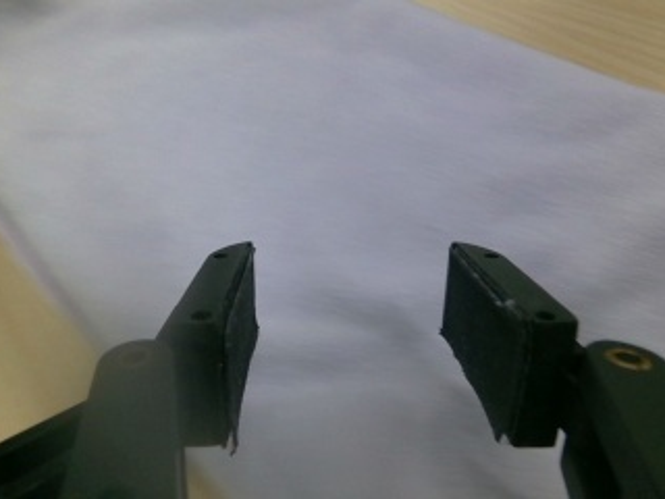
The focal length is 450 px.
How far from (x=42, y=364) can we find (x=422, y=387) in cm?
13.3

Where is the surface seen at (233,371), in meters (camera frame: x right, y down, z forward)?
(-0.017, 0.021, 0.078)

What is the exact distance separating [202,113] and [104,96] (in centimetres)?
5.6

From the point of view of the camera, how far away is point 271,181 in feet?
0.60

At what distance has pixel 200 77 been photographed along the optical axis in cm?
21.7

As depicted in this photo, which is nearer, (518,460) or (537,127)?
(518,460)

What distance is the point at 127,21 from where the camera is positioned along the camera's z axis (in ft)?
0.80

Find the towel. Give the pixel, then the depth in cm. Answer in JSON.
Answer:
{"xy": [339, 156], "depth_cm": 18.6}

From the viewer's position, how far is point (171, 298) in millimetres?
163

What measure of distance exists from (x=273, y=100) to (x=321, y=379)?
0.13m

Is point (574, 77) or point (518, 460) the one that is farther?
point (574, 77)

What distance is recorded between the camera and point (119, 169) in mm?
196

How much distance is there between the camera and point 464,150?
0.598ft

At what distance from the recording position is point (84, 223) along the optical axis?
184 mm

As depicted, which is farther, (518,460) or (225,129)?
(225,129)

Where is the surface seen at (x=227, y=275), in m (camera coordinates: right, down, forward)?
(-0.020, 0.005, 0.087)

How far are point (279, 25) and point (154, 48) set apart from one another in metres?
0.07

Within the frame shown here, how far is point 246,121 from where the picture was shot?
0.658 ft
